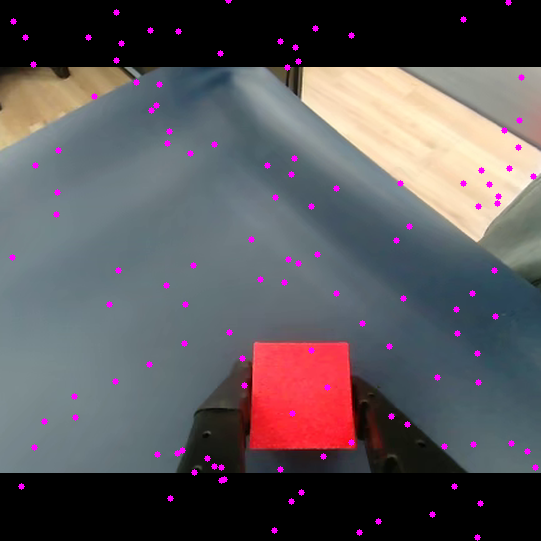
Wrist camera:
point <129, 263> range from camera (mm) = 169
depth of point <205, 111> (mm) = 219
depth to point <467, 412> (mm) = 132
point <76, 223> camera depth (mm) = 180
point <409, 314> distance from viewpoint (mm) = 153
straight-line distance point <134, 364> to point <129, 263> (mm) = 54
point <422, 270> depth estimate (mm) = 164
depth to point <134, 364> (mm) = 147
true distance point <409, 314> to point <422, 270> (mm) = 28
